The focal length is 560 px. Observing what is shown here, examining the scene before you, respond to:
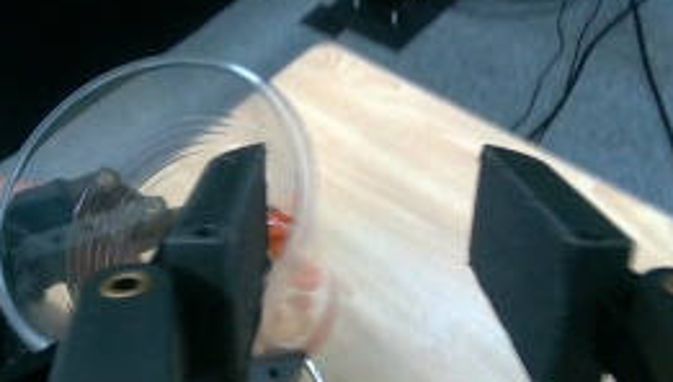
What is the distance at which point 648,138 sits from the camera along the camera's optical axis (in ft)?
3.87

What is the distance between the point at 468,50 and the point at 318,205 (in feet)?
3.54

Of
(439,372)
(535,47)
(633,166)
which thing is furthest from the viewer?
(535,47)

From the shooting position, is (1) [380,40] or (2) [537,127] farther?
(1) [380,40]

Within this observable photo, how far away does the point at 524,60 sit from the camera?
4.514 ft

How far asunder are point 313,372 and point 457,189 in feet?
0.80

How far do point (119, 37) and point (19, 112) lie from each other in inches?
11.03

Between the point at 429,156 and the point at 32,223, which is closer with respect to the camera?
the point at 32,223

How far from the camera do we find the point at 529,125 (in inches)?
49.62

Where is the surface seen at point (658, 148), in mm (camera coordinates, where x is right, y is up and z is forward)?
(658, 88, 1163)

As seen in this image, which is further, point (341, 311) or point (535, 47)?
point (535, 47)

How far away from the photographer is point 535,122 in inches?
49.62

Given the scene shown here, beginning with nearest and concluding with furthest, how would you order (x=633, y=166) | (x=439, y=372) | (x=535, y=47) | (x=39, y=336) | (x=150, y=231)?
(x=39, y=336)
(x=150, y=231)
(x=439, y=372)
(x=633, y=166)
(x=535, y=47)

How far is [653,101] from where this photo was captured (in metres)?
1.23

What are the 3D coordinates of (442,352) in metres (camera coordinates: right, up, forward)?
(0.071, -0.109, 0.389)

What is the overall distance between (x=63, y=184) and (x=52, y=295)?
3.8cm

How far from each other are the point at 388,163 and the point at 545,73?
99.2 cm

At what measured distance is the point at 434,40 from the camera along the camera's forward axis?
1.48m

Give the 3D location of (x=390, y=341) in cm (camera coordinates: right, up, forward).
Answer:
(3.8, -10.5, 39.9)

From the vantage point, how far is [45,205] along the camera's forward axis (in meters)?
0.19

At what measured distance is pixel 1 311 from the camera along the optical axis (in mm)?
176

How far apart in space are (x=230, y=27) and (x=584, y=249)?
5.543ft

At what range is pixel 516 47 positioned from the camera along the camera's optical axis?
1.41 metres
